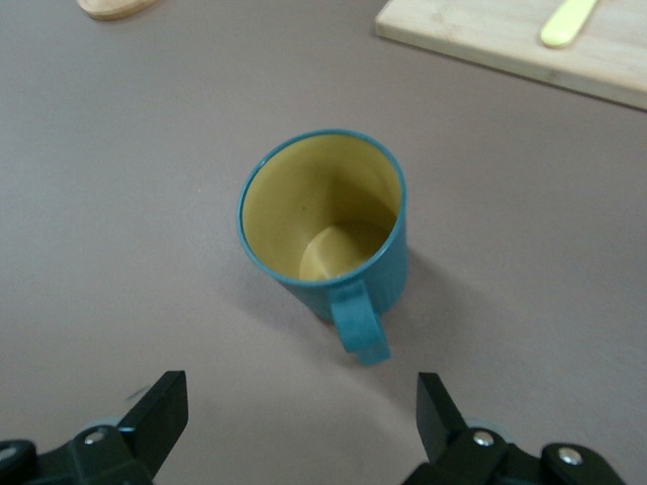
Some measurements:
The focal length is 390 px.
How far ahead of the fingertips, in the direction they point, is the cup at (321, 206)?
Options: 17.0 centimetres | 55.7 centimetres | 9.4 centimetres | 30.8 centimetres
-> 9.4 centimetres
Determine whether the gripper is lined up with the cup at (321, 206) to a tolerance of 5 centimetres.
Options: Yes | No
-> No
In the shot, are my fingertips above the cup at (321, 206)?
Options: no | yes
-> no
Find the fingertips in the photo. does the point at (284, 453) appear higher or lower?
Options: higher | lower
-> lower
